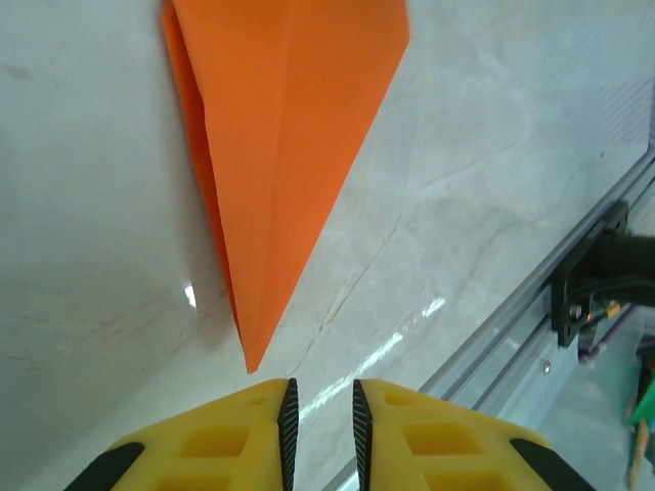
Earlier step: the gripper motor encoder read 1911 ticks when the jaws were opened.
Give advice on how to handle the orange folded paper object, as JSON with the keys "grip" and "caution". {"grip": "pinch lightly across the folded layers", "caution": "avoid crushing the pointed tip or creasing the paper"}
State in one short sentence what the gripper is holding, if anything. The gripper is open and isn't holding anything.
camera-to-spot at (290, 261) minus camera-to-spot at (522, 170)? about -12.2 centimeters
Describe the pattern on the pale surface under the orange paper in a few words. Marble-like, with faint veins
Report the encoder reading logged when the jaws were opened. 1911 ticks
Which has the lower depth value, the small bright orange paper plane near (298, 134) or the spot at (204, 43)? the spot at (204, 43)
